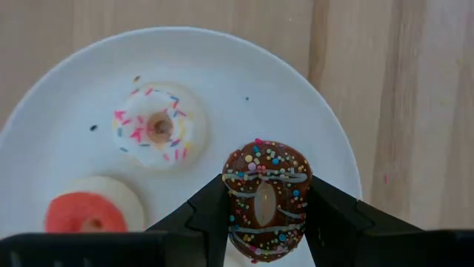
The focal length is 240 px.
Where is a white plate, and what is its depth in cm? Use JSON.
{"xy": [53, 153], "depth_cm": 13.3}
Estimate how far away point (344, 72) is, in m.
0.142
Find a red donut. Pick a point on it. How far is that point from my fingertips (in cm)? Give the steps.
Where the fingertips would meet: at (261, 177), depth ≈ 11.0 cm
Red donut: at (81, 211), depth ≈ 11.9 cm
Forward = object depth − fingertip depth = 11.9 − 11.0 = 0.9 cm
Right of the fingertips ≈ -8.9 cm
Down from the fingertips ≈ 1.9 cm
Straight-line distance = √(forward² + right² + down²) = √(0.9² + (-8.9)² + 1.9²) = 9.1 cm
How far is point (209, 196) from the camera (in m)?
0.079
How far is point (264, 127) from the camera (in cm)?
14.1
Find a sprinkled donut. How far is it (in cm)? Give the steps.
Position in the image: (267, 176)
Edge pixels: (229, 197), (304, 207)
Span in the image = √((304 − 229)² + (207 − 197)²) = 76 px
Physical span ≈ 2.8 cm
Depth = focal length × physical span ÷ span in the image = 240 × 2.8 ÷ 76 = 8.8 cm
